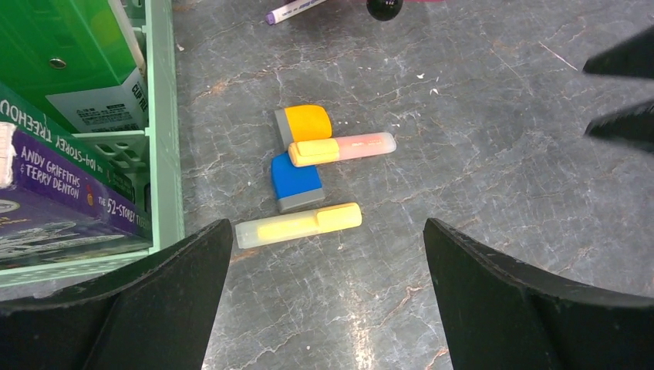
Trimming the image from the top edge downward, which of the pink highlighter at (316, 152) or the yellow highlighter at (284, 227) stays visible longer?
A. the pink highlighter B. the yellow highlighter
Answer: B.
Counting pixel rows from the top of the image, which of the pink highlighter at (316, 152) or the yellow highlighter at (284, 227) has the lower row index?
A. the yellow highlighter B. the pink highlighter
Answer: B.
